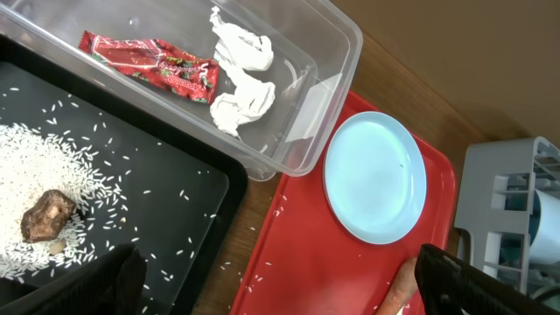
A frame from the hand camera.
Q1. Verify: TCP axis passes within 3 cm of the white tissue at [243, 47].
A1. No.

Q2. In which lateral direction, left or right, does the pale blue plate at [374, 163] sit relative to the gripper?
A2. right

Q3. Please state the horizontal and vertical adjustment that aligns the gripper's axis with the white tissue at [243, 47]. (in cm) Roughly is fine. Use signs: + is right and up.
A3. -4, 4

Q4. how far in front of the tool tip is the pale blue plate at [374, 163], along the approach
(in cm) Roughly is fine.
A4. 30

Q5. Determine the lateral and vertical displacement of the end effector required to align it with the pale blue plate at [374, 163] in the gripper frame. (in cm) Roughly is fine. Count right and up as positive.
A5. 14, -12

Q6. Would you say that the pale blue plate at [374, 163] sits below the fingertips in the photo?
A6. No.

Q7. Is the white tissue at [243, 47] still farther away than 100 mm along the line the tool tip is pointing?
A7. Yes.

